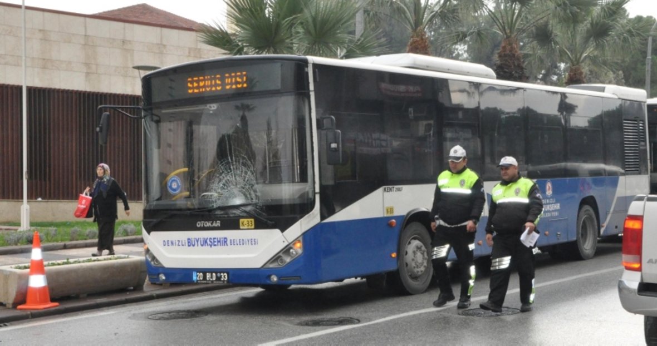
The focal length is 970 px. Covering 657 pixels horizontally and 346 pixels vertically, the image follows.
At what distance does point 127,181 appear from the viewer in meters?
28.9

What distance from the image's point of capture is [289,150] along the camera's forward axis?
1073cm

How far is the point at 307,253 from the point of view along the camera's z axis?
420 inches

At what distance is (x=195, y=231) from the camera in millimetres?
11219

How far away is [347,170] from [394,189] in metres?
1.04

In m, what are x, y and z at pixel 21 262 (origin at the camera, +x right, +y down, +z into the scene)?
(-5.30, 1.54, 16.75)

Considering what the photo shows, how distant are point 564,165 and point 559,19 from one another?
9795mm

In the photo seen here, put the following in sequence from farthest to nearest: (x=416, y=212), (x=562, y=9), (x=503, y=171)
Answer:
(x=562, y=9)
(x=416, y=212)
(x=503, y=171)

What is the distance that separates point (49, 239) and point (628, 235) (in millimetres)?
15583

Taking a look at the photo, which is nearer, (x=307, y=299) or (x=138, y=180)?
(x=307, y=299)

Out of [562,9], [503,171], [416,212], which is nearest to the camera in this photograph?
[503,171]

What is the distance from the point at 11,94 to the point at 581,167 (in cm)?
1633

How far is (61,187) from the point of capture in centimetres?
2728

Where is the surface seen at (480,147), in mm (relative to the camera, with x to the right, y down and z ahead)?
(2170, -362, 13883)

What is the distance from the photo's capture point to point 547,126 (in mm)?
15742

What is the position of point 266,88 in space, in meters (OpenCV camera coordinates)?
(-0.70, -0.96, 10.92)

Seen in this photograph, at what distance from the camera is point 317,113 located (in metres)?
10.9

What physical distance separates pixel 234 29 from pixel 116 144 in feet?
35.1

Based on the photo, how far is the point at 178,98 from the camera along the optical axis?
11516mm

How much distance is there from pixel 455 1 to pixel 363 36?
3.97 meters

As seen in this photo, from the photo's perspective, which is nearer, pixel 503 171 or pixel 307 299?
pixel 503 171

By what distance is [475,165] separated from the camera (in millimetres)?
13758

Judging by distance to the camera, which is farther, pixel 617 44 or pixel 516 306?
pixel 617 44
